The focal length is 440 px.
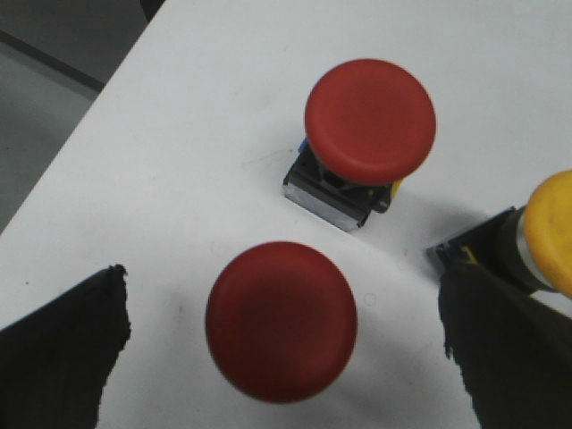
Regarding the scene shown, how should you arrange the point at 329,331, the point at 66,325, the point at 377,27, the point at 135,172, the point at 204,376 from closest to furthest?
the point at 66,325, the point at 329,331, the point at 204,376, the point at 135,172, the point at 377,27

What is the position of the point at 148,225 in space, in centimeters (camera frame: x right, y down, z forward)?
(-5.9, 1.3, 18.7)

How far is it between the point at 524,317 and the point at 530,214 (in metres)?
0.059

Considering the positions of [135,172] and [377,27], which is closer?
[135,172]

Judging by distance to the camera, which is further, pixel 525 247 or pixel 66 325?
pixel 525 247

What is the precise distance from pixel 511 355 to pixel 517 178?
0.484 ft

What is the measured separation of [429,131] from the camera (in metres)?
0.127

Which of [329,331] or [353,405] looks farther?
[353,405]

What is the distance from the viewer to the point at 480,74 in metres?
0.217

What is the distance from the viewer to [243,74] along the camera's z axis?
0.209 meters

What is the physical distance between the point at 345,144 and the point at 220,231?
85 millimetres

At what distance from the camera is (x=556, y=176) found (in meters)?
0.127

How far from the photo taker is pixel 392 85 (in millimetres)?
129

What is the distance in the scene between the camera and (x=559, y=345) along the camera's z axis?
0.067 meters

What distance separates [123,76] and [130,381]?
0.434 feet

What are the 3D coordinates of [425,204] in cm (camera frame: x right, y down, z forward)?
(6.3, 0.4, 19.8)

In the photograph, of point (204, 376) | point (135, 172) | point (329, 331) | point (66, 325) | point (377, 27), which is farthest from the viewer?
point (377, 27)

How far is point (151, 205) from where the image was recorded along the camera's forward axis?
0.190 m

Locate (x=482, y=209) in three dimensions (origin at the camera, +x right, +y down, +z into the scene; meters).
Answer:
(0.088, 0.007, 0.199)

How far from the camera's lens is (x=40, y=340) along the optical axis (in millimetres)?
68

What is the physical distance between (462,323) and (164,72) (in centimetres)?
17.0

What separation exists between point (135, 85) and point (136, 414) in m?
0.139

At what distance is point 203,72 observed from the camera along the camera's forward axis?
0.208 meters
